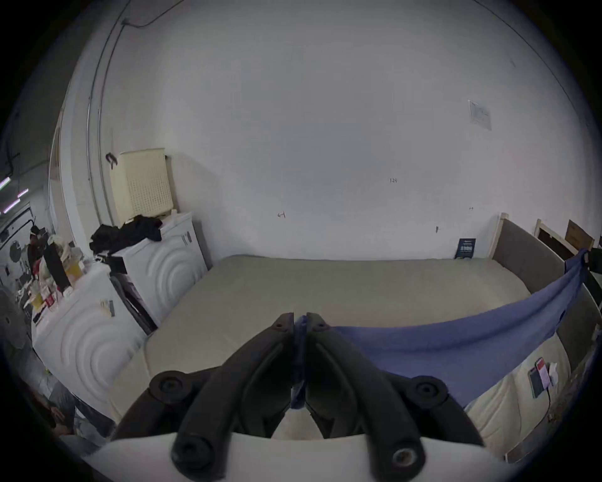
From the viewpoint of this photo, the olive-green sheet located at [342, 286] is 818 millimetres away.
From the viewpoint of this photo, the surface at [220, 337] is 569 millimetres away.
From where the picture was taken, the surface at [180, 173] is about 1019 millimetres away.
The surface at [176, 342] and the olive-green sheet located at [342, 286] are 779 millimetres apart.
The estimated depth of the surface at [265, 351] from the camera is 71 millimetres.
